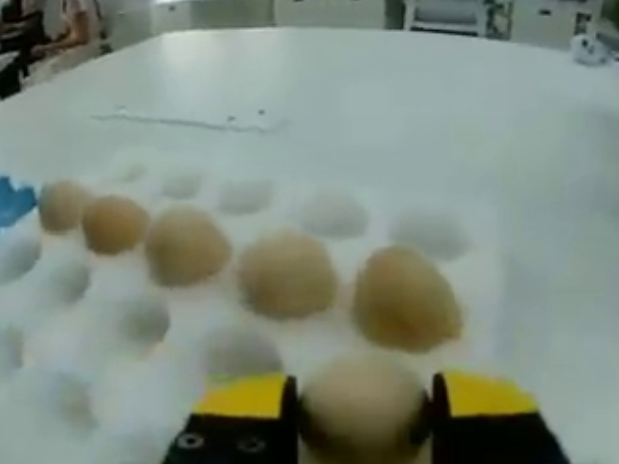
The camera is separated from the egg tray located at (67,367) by 0.118 metres.
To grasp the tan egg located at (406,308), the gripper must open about 0.035 metres.
